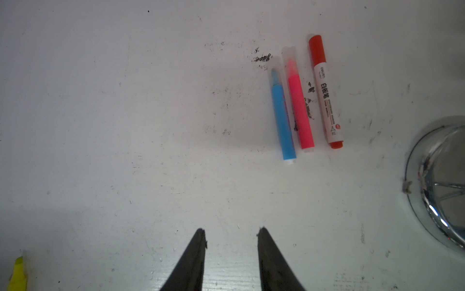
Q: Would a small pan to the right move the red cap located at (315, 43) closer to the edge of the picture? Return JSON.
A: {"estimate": "no"}
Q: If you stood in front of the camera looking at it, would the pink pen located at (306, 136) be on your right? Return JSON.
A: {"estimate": "no"}
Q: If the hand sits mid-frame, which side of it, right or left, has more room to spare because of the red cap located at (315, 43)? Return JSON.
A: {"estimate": "left"}
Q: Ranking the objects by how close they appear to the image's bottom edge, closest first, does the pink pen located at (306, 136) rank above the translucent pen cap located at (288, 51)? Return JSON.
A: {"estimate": "yes"}
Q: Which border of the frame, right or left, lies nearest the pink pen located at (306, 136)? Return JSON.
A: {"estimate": "right"}
